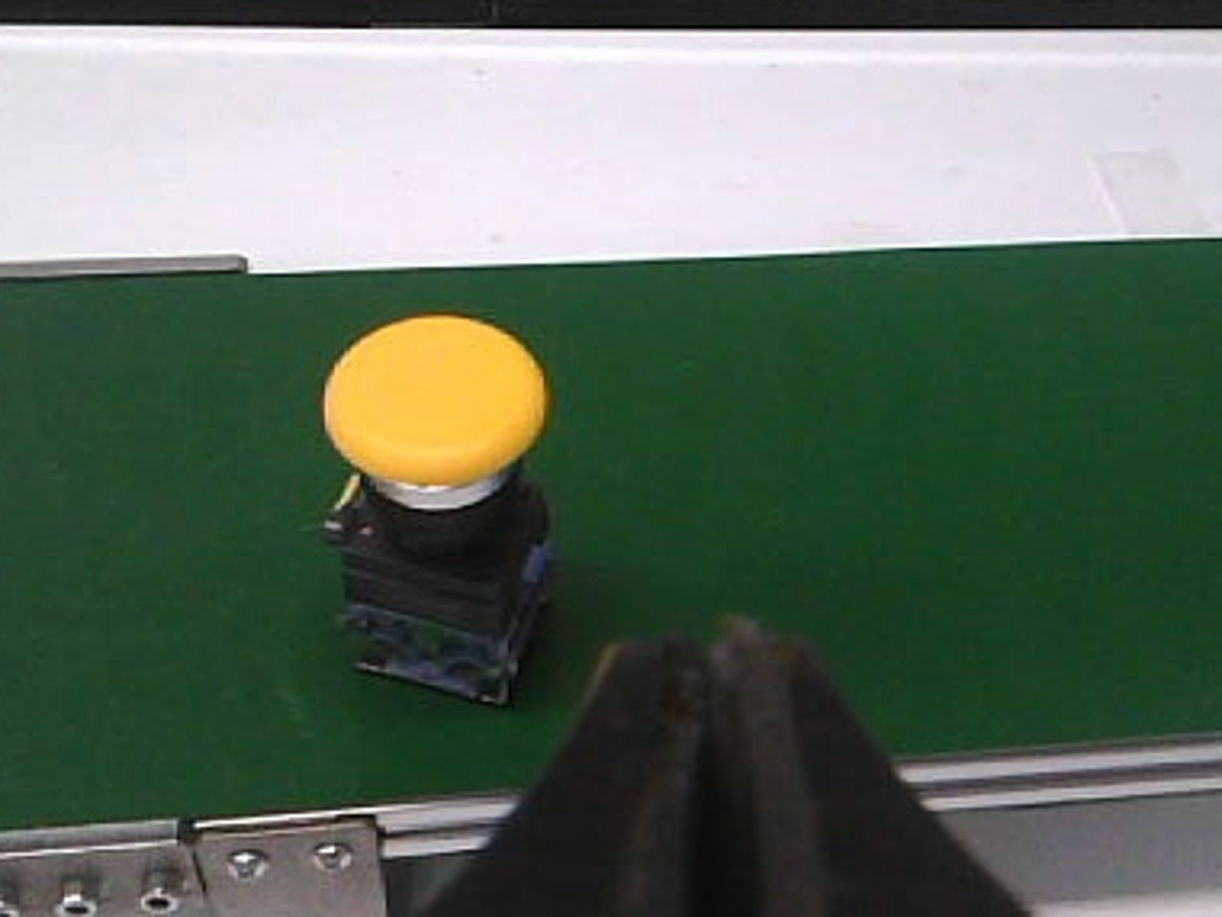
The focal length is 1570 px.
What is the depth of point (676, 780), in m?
0.094
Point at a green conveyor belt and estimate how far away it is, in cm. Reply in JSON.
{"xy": [1069, 493], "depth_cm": 36.4}
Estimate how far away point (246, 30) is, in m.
0.577
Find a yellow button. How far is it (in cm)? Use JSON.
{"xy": [438, 397], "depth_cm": 27.7}
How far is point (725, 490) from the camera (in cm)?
35.7
